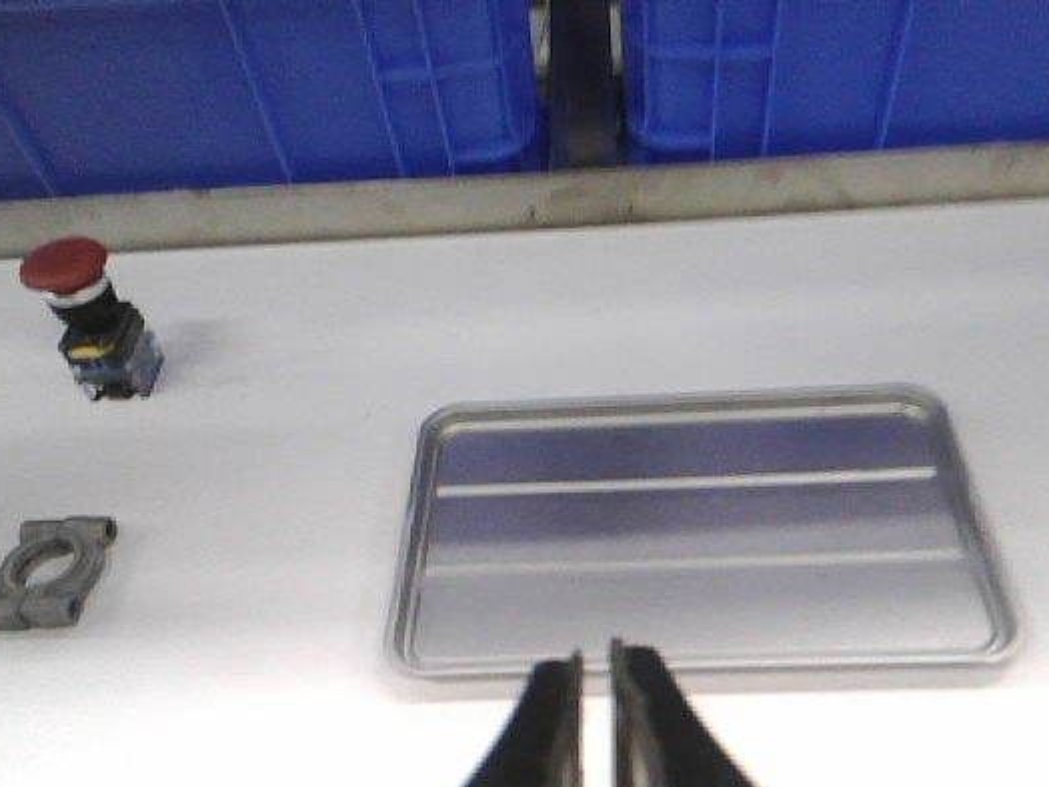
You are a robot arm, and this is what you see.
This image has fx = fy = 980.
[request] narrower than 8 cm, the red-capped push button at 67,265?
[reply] yes
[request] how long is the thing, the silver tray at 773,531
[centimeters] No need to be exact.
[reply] close to 23 cm
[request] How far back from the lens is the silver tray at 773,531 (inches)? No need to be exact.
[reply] The depth is 16 in.
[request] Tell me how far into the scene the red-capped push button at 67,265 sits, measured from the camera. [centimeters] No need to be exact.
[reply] 45 cm from the camera.
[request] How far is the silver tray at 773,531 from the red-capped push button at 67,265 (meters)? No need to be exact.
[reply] The distance is about 0.33 m.
